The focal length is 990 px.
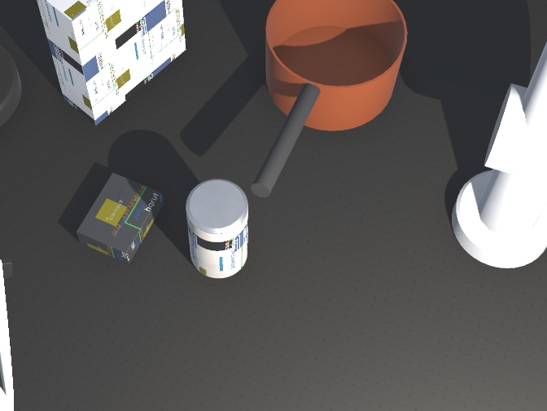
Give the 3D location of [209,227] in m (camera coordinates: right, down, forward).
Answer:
(-0.067, 0.023, 1.031)

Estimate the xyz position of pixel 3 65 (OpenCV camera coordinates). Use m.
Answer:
(-0.337, -0.175, 1.227)

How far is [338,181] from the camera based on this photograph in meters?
1.203

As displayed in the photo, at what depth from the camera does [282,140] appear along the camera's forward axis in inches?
43.11

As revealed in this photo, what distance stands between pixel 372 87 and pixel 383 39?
0.432 feet

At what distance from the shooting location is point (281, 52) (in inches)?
50.67

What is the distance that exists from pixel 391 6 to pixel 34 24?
468mm

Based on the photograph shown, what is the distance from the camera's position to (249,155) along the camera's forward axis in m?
1.216

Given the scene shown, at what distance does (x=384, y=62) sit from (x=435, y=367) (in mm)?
410

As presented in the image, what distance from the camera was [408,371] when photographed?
3.580 ft

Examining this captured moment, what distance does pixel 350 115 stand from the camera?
121.0cm

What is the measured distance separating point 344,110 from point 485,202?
0.204 meters

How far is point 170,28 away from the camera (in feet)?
4.014

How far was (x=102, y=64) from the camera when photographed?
1.154 metres
